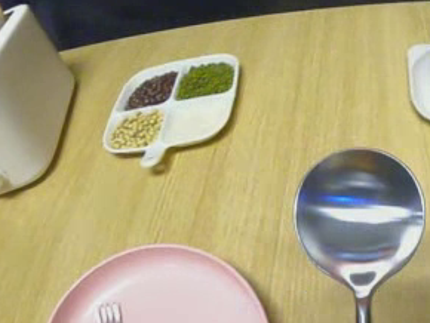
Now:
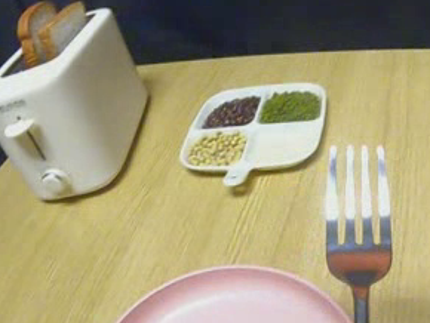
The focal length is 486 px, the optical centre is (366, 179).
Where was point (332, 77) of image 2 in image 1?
[248, 45]
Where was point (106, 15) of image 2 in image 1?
[22, 12]
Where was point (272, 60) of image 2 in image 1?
[191, 32]
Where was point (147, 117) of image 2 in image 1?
[75, 103]
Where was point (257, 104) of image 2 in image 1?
[174, 80]
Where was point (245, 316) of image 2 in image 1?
[167, 293]
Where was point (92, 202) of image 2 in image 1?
[29, 193]
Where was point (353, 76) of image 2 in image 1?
[268, 42]
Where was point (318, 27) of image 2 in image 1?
out of view
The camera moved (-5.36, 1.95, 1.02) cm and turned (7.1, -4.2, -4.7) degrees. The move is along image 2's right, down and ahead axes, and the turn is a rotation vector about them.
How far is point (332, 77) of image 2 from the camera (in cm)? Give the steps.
In image 1: (248, 45)
Lens distortion: too large to triangulate
Depth ≈ 64.5 cm
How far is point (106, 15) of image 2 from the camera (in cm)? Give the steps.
In image 1: (22, 12)
Lens distortion: too large to triangulate
Depth ≈ 49.1 cm
